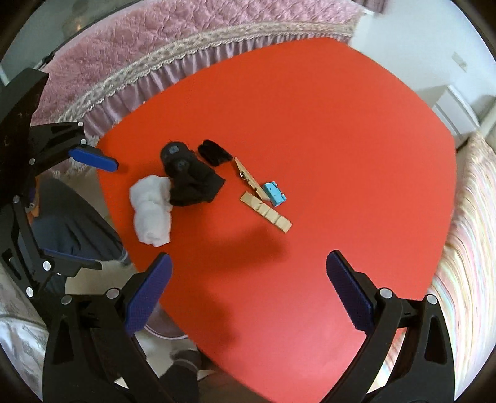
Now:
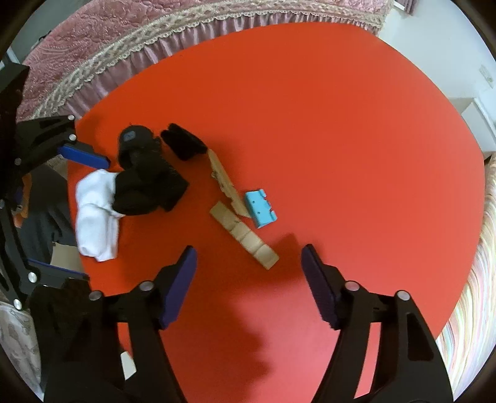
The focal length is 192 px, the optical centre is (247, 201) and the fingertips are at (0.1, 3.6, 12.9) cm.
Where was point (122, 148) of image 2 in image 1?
[169, 158]
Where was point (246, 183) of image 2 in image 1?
[263, 177]
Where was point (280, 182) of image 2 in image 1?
[285, 175]
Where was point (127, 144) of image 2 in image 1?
[174, 156]
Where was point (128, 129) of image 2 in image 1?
[169, 144]
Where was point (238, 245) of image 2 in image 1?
[263, 218]
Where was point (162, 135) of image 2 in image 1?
[198, 148]
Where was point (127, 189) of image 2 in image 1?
[186, 187]
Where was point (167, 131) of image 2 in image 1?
[202, 145]
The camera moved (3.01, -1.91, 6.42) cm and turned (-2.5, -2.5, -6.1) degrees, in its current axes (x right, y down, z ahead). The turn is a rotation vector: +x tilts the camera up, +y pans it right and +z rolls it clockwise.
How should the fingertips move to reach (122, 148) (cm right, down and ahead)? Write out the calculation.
Match in image 1: (169, 158)
Lens distortion: too large to triangulate
Estimated depth ≈ 12.4 cm
Right of the camera ≈ -10.0 cm
Down from the camera ≈ -4.2 cm
From the fingertips = (right, down, depth) − fingertips = (-10.0, -4.2, 12.4) − (0.1, 3.6, 12.9) = (-10.1, -7.8, -0.5) cm
Is that point where the fingertips would close? no
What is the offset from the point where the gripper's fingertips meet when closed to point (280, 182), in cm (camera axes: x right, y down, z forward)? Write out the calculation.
Match in image 1: (285, 175)
Lens distortion: small
With the camera's turn undone = (285, 175) rotated by (2.5, 2.5, 6.1) degrees = (297, 171)
Parallax in x = 297 − 280 = 17 px
Pixels from centre = 297 − 247 = 50 px
Depth = (focal length × move right − pixels from centre × move ahead) / parallax = (192 × 3.01 − 50 × 6.42) / 17 = (577.92 − 321) / 17 = 256.92 / 17 = 15.1 cm
Right of the camera = (x − centre x) × depth / focal length = (280 − 247) × 15.1 / 192 = 2.6 cm
Down from the camera = (y − centre y) × depth / focal length = (182 − 201) × 15.1 / 192 = -1.5 cm
From the fingertips = (right, down, depth) − fingertips = (2.6, -1.5, 15.1) − (0.1, 3.6, 12.9) = (2.5, -5.1, 2.2) cm
Is that point where the fingertips would close? no
